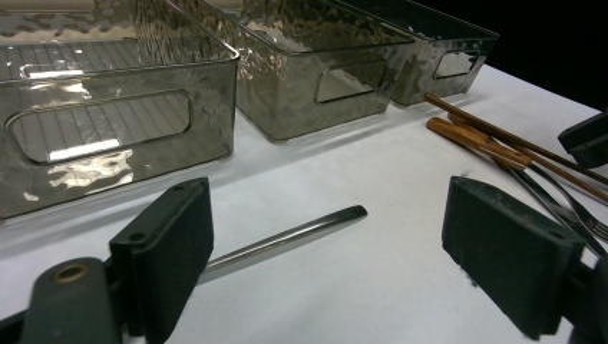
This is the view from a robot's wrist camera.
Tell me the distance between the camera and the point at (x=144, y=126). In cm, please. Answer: 24.3 centimeters
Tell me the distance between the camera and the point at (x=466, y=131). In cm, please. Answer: 30.7 centimeters
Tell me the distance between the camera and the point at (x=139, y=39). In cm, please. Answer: 36.6 centimeters
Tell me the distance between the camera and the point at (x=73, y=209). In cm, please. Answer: 17.7 centimeters
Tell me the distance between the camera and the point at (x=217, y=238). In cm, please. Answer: 18.0 centimeters
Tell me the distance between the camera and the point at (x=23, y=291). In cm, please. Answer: 13.8 centimeters
